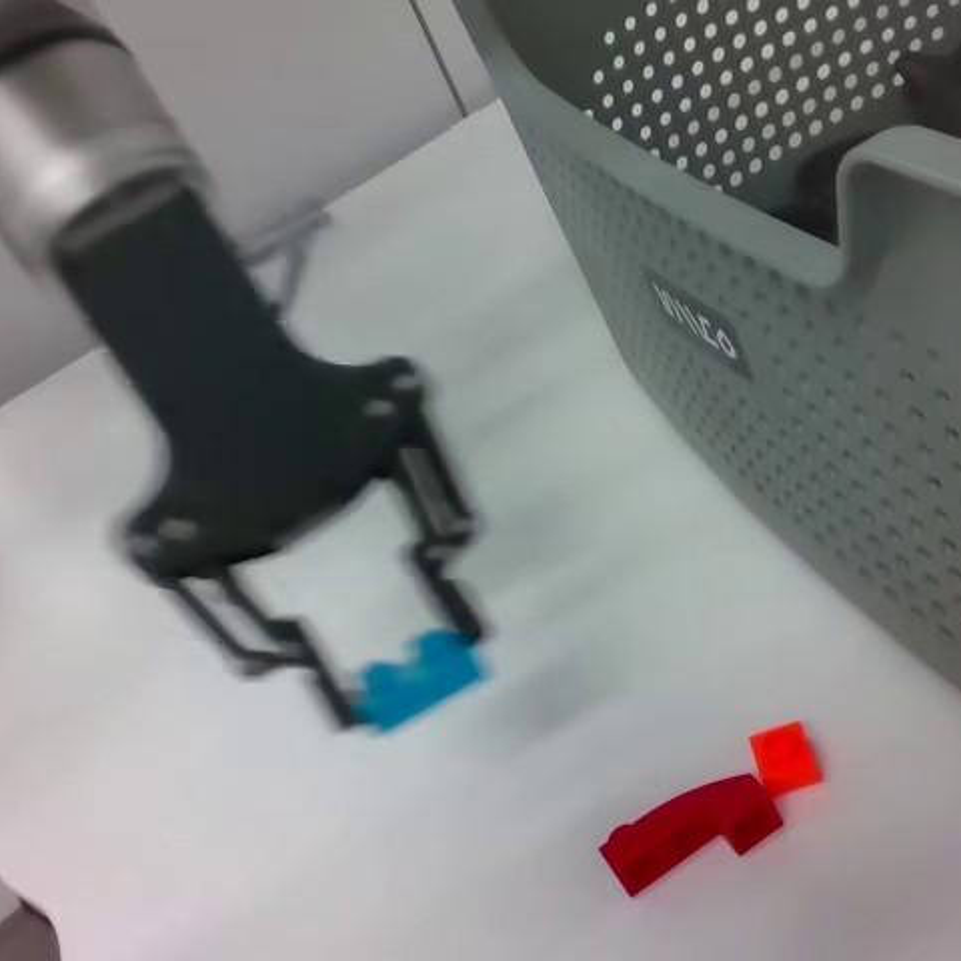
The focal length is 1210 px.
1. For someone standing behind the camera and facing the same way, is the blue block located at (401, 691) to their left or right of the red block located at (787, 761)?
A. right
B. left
B.
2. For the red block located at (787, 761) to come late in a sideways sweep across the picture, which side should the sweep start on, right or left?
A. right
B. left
B.
